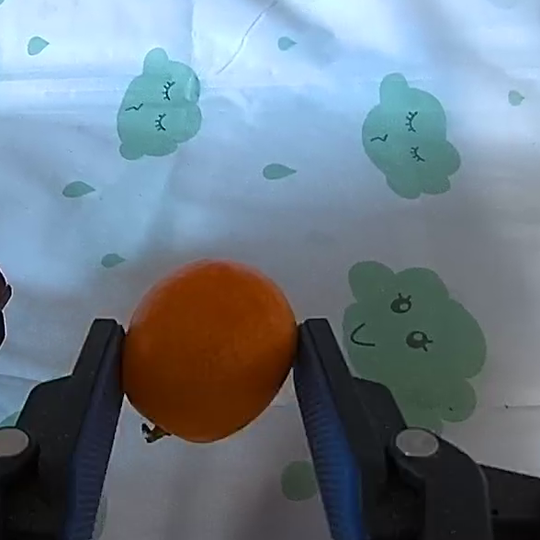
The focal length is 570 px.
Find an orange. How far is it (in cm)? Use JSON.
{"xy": [211, 334], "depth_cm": 10.8}
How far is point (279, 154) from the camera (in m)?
0.246
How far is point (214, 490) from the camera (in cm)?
13.4
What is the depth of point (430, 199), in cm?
21.4
